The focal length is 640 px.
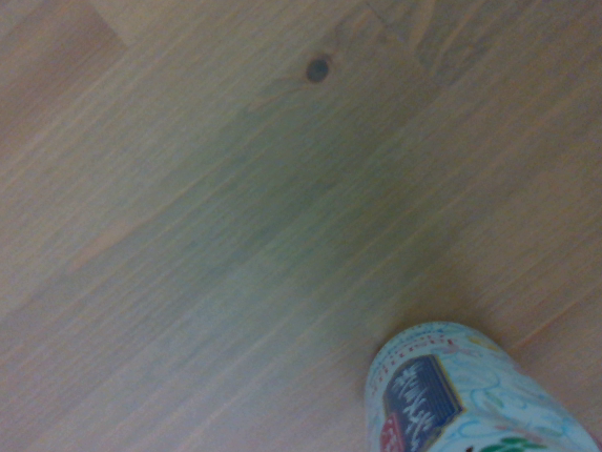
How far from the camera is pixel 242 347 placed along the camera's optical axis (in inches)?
9.64

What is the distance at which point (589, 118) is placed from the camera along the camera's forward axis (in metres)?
0.236

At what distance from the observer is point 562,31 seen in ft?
0.773

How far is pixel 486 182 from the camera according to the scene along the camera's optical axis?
23.8 centimetres

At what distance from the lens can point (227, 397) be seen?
0.806 ft

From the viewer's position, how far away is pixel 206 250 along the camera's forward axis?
9.62 inches

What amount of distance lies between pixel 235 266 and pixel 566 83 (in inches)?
5.53

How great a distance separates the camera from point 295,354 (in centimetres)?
24.4

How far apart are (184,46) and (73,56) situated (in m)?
0.043

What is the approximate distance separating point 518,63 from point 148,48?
0.139m

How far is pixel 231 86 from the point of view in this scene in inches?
9.53

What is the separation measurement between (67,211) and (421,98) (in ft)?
0.465

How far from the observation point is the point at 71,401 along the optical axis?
0.249 m

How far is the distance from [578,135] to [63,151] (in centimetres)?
19.3

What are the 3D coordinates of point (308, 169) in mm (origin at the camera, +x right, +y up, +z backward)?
(3, 21, -242)

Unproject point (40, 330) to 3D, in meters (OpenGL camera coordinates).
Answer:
(-0.101, -0.040, -0.249)

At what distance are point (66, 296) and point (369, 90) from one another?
14.0 centimetres

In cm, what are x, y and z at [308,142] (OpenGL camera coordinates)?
(0.3, 3.2, -24.1)
